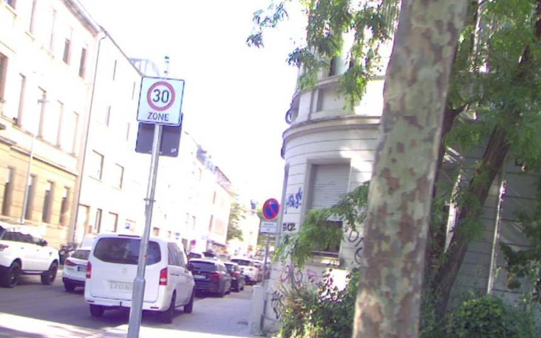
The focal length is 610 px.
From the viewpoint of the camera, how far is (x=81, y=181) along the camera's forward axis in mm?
32771

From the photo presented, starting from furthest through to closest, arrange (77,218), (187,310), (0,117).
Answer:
1. (77,218)
2. (0,117)
3. (187,310)

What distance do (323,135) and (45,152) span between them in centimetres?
1947

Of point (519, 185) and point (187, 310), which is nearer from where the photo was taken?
point (519, 185)

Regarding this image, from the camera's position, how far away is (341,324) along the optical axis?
9003 mm

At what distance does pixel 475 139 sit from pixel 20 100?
21890 mm

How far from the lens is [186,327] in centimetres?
1291

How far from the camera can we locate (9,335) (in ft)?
29.3

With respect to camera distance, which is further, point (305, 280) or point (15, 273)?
point (15, 273)

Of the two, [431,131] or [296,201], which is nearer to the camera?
[431,131]

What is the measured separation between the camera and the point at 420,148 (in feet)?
13.6

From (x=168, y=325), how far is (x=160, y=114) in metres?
6.17

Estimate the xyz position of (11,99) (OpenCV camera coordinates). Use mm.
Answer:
(-10375, -2750, 23644)

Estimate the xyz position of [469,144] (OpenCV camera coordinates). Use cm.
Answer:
(256, -27, 876)

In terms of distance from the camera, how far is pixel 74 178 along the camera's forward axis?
32.3 metres

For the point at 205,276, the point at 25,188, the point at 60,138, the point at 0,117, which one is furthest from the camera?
the point at 60,138

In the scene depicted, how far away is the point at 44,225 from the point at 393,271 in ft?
89.5

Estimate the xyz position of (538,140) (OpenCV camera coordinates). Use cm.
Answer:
(311, -28, 802)

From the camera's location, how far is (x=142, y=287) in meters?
12.5

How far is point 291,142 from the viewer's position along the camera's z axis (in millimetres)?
13962

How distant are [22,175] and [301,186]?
17.3m

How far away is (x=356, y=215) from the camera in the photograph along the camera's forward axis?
34.0 feet

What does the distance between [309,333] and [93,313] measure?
5.34 metres
